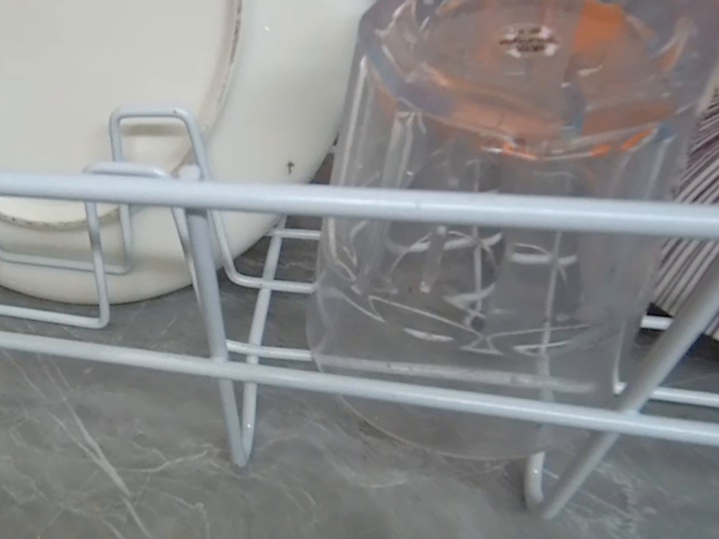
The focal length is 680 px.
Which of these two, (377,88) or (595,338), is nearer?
(377,88)

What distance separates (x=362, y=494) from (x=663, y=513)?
7.8 centimetres

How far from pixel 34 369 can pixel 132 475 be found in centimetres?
5.8

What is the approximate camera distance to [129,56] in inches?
7.91

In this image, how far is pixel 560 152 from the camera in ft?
0.461

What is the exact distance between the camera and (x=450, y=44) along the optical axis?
0.155m

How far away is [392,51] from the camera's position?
0.498 ft

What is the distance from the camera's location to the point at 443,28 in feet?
0.518

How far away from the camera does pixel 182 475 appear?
0.656 ft

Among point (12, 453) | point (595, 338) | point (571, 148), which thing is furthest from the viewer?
point (12, 453)

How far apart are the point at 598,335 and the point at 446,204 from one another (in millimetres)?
73

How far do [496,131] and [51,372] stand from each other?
16.4 cm

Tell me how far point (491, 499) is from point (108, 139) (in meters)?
0.153

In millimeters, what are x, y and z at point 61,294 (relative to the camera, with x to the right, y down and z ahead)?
(-112, 8, 239)

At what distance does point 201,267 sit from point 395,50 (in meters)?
0.059

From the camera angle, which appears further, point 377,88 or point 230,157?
point 230,157

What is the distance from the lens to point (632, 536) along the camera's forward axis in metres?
0.207

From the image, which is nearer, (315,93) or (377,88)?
(377,88)

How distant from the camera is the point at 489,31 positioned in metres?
0.159

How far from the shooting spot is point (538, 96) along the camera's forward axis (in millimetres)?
148

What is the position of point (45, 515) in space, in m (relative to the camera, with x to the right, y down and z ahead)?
(-0.092, 0.069, 0.183)

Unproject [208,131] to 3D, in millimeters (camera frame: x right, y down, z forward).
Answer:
(-47, -40, 208)

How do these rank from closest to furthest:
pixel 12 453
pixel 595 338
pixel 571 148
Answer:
pixel 571 148, pixel 595 338, pixel 12 453
